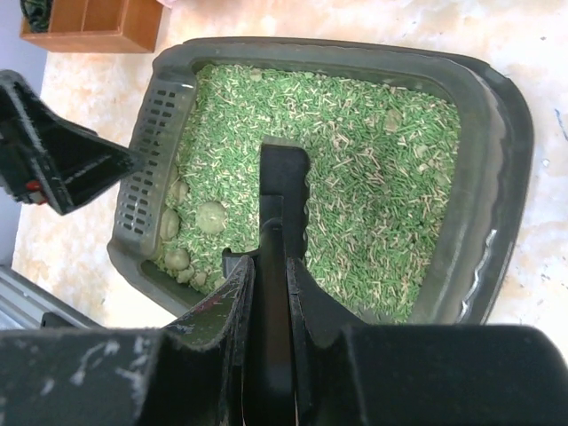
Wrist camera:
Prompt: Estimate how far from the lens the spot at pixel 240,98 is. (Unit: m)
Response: 0.344 metres

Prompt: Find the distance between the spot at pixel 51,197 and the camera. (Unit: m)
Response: 0.247 metres

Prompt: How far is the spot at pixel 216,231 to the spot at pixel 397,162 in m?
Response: 0.189 metres

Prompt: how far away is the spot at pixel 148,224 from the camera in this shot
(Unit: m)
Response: 0.343 metres

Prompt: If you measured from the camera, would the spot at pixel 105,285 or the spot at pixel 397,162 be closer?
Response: The spot at pixel 397,162

